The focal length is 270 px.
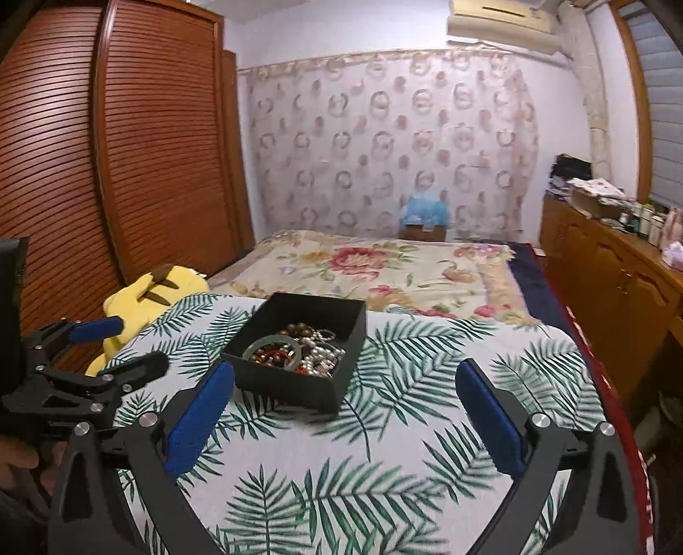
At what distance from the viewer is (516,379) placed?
0.250 meters

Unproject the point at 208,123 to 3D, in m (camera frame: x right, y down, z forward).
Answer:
(-0.648, -0.754, 1.063)

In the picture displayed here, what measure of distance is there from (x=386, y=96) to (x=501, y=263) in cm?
147.0

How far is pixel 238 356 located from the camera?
28.8cm

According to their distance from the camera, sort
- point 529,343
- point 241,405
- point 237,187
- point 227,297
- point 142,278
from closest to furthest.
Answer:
point 241,405 → point 529,343 → point 227,297 → point 142,278 → point 237,187

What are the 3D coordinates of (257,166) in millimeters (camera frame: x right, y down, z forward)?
(-741, -978, 2189)

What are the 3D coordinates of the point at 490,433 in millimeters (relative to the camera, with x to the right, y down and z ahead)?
(51, 53, 71)

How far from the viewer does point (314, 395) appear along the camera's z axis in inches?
9.39

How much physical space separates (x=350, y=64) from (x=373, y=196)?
43.89 inches

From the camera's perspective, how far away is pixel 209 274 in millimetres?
1221

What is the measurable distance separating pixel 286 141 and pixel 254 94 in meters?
0.562

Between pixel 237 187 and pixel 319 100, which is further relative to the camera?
pixel 319 100

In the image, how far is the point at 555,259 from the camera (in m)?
1.526

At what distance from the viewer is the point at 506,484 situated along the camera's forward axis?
0.149 m

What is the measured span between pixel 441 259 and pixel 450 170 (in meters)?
1.025

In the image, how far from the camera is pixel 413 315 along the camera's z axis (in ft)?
1.236

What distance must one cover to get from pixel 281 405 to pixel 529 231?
228.2 cm

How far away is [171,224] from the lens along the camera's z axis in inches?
37.65

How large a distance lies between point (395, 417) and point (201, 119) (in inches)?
54.24

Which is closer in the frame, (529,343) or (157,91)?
(529,343)

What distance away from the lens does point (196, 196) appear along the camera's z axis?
108.7 centimetres

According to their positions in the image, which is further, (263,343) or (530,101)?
(530,101)

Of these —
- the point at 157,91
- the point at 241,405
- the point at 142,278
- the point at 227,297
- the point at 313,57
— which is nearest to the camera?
the point at 241,405
